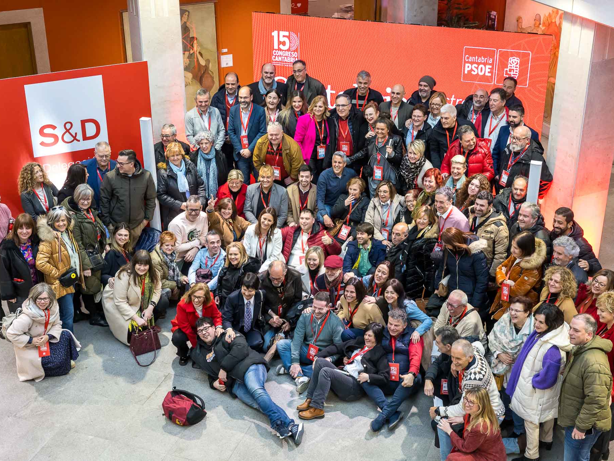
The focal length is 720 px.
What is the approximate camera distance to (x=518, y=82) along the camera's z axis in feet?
32.6

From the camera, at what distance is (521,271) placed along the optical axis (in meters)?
7.02

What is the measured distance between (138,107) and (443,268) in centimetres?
466

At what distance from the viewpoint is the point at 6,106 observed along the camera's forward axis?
844 cm

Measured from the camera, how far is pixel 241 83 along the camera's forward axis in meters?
15.1

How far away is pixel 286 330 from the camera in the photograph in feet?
25.7

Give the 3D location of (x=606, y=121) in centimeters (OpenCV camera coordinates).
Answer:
(346, -125, 827)

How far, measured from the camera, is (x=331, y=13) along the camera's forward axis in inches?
641

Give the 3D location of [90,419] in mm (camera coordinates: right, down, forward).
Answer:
(-2103, 1833, 6932)

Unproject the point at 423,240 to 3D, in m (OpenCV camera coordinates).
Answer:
(1.26, 0.11, 7.72)

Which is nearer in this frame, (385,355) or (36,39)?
(385,355)

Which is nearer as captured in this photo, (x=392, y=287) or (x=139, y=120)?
(x=392, y=287)

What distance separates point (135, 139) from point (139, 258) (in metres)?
2.50

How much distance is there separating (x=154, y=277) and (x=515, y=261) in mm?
3875

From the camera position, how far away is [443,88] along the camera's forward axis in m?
10.7

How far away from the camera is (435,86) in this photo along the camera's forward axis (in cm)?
1074

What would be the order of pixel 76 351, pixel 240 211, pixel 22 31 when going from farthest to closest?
pixel 22 31, pixel 240 211, pixel 76 351

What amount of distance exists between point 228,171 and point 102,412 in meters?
3.93

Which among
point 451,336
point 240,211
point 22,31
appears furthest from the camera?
point 22,31

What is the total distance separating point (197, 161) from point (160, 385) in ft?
10.1

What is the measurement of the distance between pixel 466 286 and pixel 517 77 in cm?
394

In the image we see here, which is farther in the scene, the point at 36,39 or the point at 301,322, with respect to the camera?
the point at 36,39

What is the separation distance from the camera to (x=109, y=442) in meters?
6.63
